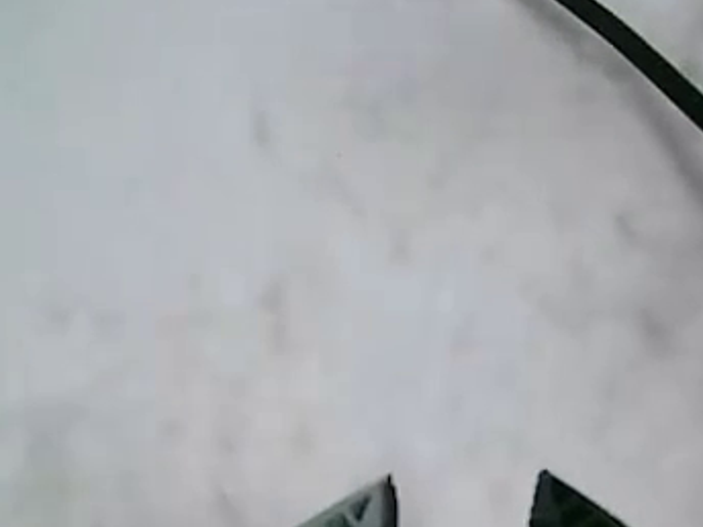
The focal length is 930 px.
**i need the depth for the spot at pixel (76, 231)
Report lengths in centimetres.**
It's 20.7 cm away.

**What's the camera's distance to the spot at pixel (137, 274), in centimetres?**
The depth is 19.7 cm.

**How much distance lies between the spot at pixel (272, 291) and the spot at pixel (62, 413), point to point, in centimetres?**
~4.9 cm

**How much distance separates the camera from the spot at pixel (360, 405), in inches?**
Estimated at 6.6 in.

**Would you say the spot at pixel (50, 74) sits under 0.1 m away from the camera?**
nope

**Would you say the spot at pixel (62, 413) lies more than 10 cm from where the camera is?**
yep

